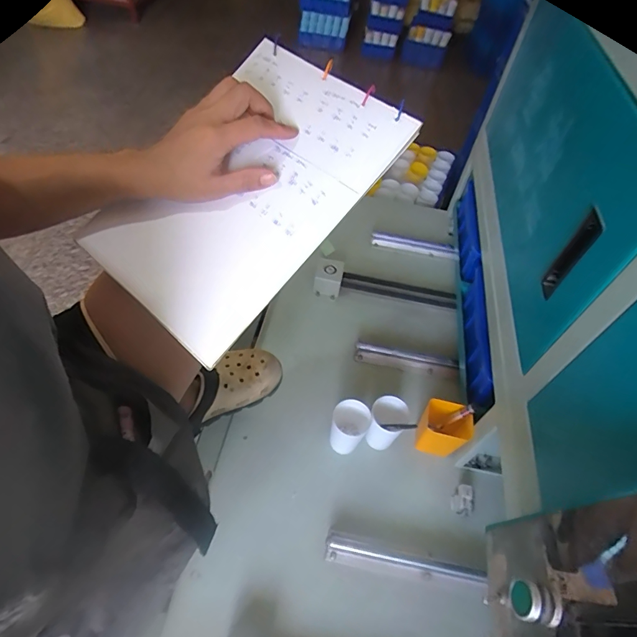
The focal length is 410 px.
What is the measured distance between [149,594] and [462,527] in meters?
0.487

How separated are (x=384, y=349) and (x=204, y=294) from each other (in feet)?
1.712

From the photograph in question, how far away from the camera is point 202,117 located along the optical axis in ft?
1.161

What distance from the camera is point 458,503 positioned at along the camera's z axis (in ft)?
2.231

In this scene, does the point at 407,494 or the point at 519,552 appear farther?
the point at 407,494

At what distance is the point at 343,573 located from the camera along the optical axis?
2.031ft

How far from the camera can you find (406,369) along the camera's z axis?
0.822 metres

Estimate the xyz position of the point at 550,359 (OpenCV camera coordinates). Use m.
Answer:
(0.292, 0.051, 0.512)

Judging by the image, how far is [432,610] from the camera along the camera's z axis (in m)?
0.589

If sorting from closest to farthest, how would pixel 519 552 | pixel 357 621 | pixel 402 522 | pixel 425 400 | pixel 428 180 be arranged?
1. pixel 519 552
2. pixel 357 621
3. pixel 402 522
4. pixel 425 400
5. pixel 428 180

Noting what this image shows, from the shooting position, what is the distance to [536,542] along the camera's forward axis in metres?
0.345

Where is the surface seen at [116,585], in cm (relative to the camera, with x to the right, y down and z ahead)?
(-17.1, 22.6, 34.5)

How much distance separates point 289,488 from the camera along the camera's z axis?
68.8 cm

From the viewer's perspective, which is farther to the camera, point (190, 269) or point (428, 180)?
point (428, 180)

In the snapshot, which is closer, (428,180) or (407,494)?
(407,494)

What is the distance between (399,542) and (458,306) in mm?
488

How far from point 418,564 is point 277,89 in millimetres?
660

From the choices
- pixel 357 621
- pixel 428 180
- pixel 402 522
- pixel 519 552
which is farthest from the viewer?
pixel 428 180

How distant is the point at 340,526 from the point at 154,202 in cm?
55.0

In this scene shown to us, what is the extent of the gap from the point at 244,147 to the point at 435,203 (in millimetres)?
921

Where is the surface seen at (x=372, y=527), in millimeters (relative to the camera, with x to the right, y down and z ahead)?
(87, 338, 658)

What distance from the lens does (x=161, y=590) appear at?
381mm

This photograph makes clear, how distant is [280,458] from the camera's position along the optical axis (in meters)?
0.721
